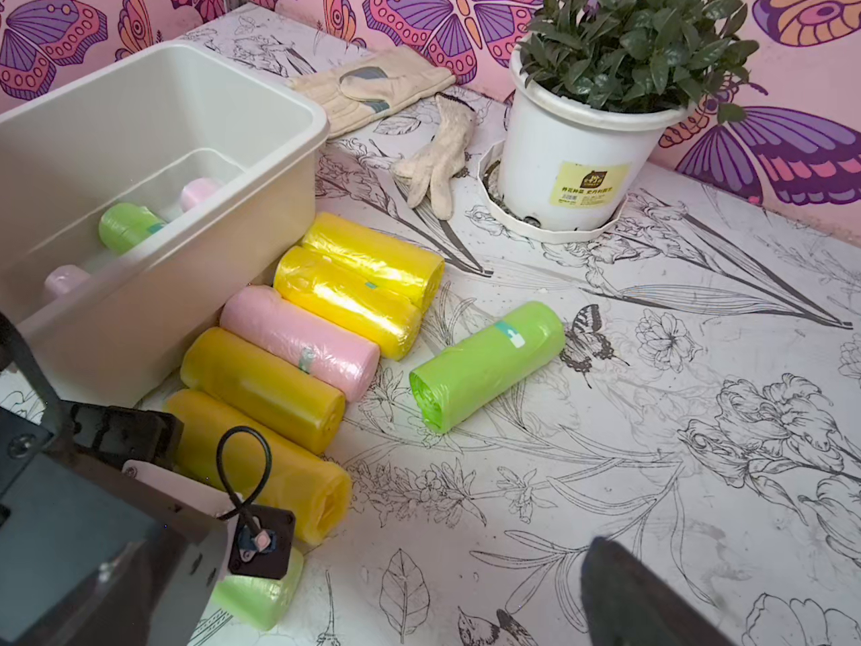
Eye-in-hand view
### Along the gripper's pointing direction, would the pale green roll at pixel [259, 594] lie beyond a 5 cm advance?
Yep

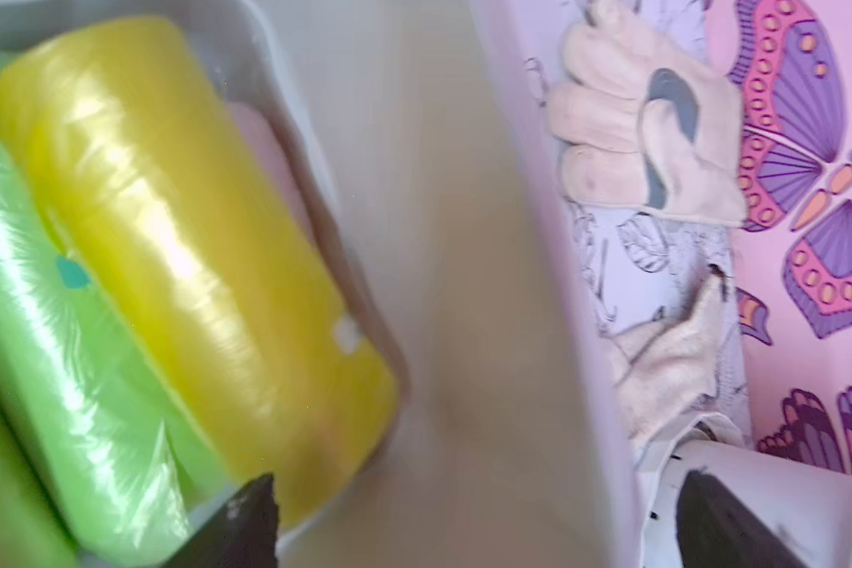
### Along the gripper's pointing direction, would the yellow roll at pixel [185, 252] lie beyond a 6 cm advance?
Nope

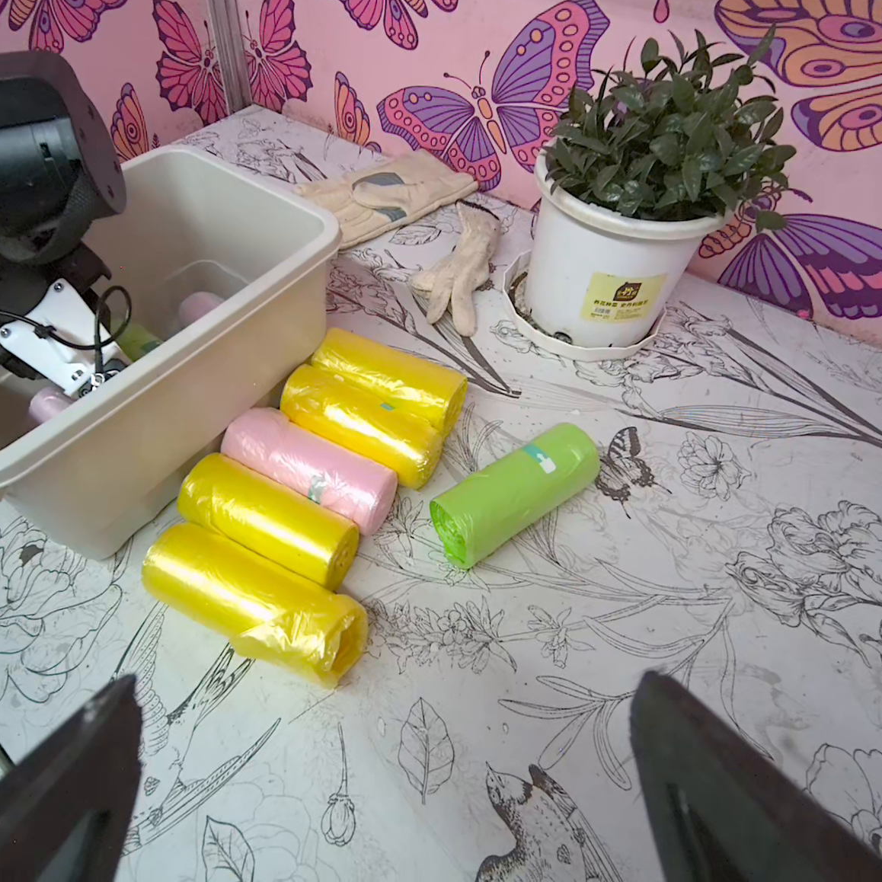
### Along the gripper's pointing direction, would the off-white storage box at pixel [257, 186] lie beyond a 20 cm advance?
Yep

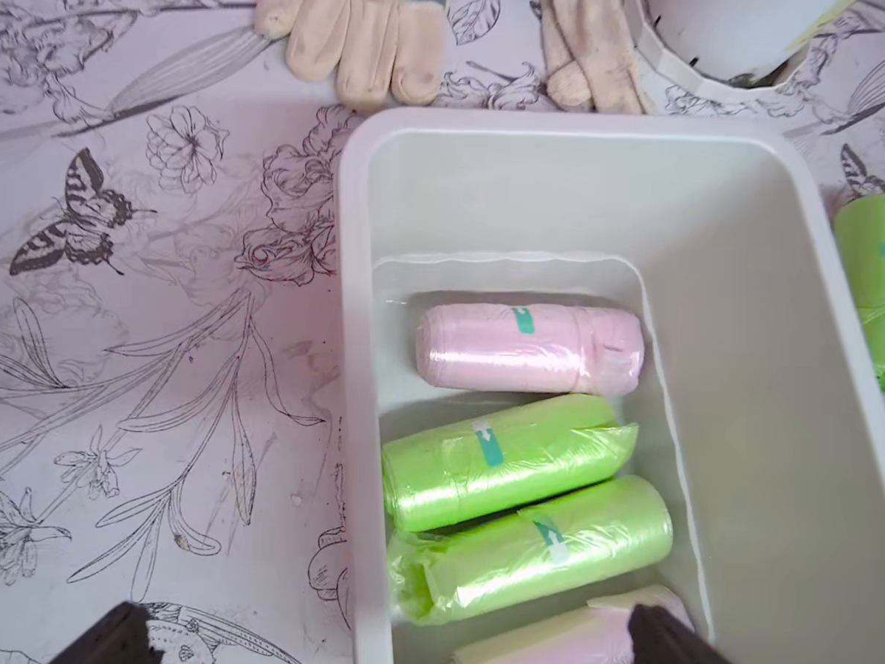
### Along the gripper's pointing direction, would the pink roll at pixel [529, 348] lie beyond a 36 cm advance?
Nope

